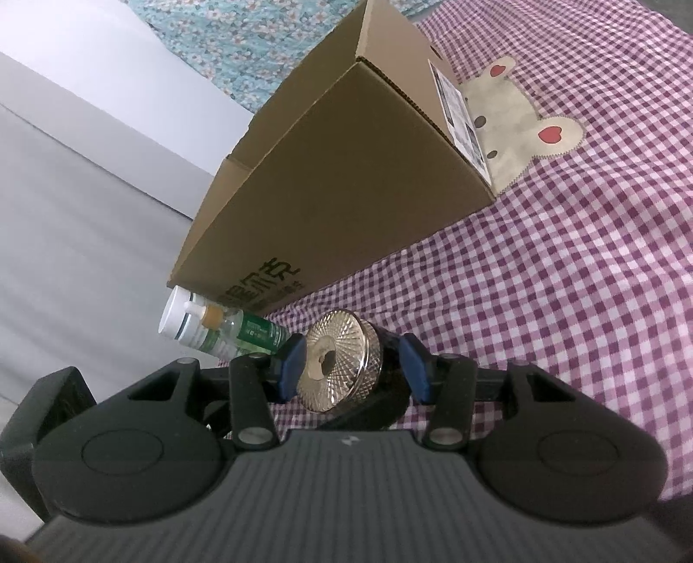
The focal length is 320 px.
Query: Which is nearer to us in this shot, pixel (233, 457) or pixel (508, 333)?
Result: pixel (233, 457)
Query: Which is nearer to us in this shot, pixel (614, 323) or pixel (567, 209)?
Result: pixel (614, 323)
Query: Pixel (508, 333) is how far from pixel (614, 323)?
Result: 6.0cm
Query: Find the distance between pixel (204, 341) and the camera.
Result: 28.5cm
